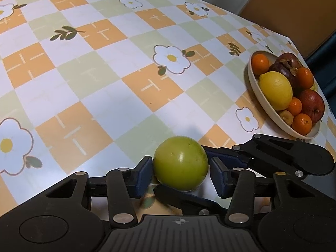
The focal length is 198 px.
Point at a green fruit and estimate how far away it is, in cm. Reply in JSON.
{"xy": [180, 162], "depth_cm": 13.4}
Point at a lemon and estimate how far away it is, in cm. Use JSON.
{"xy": [275, 90], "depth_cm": 25.2}
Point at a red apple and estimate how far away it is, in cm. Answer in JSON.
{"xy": [311, 104], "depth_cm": 28.2}
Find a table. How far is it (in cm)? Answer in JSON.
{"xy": [92, 67], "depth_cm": 19.8}
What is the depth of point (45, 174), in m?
0.13
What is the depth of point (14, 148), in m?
0.12
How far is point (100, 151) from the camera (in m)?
0.16
